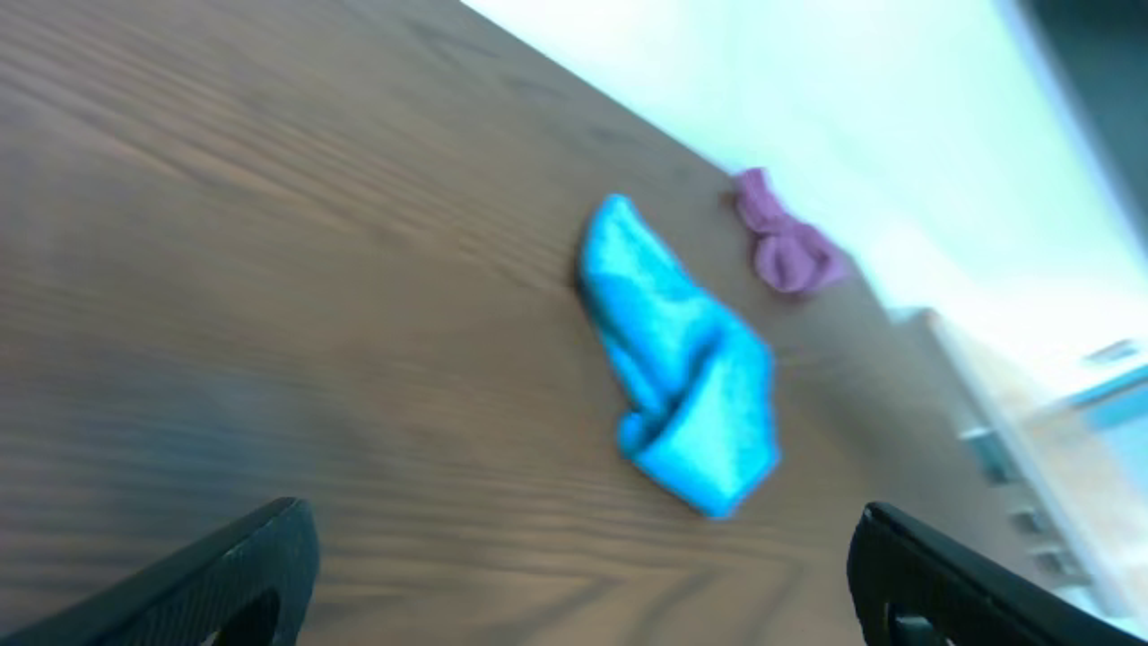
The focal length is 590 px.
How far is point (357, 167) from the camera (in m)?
0.338
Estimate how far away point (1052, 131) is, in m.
0.870
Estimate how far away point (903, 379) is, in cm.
82.1
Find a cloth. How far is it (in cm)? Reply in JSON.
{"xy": [691, 357], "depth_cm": 39.6}
